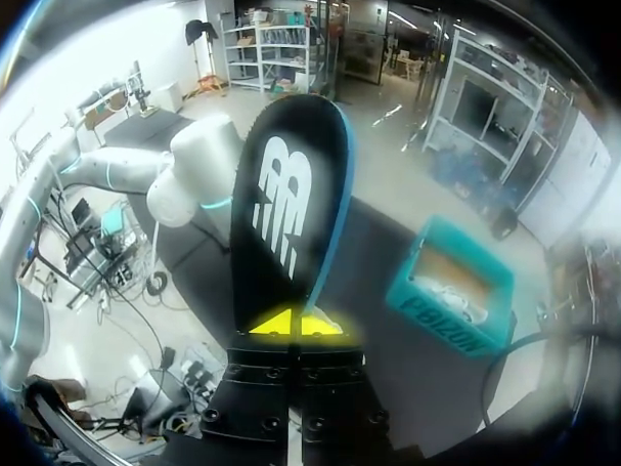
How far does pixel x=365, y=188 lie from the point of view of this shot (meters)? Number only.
2.046
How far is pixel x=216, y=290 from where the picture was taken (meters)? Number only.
0.603
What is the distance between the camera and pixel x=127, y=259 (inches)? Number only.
55.4
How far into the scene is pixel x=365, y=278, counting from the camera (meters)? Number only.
0.650
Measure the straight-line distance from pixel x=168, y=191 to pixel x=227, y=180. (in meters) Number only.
0.090
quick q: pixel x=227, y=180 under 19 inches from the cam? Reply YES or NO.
YES.
